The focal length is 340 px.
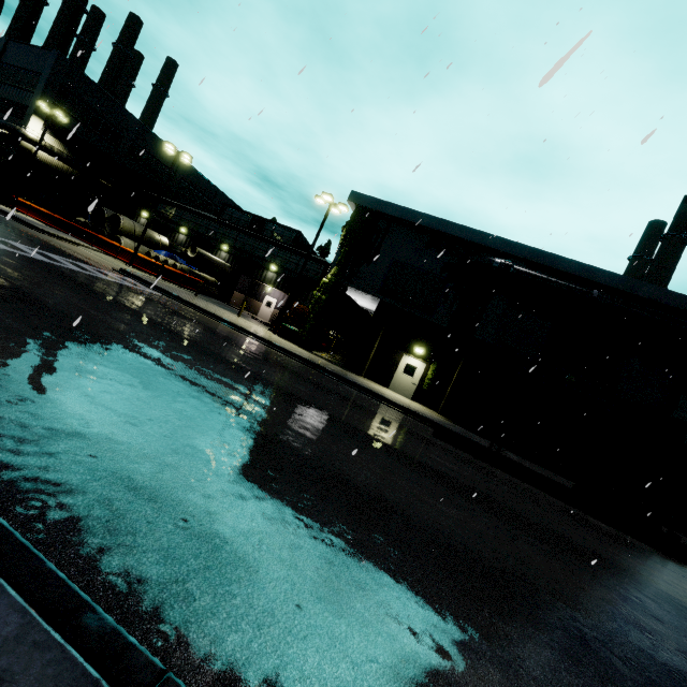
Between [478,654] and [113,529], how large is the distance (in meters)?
3.51

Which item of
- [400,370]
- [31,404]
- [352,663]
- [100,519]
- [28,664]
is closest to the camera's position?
[28,664]

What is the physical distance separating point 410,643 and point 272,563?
141cm

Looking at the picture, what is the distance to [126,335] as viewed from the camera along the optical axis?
855 centimetres

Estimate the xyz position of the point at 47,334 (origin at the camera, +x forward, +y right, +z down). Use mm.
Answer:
(6359, -5475, -169)

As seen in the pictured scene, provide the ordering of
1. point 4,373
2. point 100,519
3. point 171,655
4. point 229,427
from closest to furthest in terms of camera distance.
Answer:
point 171,655
point 100,519
point 4,373
point 229,427

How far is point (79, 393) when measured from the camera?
477 centimetres

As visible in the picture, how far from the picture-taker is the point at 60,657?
1638mm

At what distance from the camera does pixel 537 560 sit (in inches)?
239

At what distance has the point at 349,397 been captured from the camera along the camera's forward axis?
548 inches

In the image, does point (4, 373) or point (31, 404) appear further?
point (4, 373)

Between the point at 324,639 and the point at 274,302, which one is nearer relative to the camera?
the point at 324,639

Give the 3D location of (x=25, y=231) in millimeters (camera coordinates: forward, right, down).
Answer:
(20969, -19429, -6848)

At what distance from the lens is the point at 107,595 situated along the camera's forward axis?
231 cm

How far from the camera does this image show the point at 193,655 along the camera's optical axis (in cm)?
218

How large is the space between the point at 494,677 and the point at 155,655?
2.90 metres

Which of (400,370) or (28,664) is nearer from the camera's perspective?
(28,664)

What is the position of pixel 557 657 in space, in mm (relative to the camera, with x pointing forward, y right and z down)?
(3734, 2328, 3413)

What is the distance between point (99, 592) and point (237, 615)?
963 mm

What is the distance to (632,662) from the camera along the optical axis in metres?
4.27

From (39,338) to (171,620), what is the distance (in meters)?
5.87

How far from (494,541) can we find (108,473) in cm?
608

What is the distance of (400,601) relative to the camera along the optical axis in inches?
138
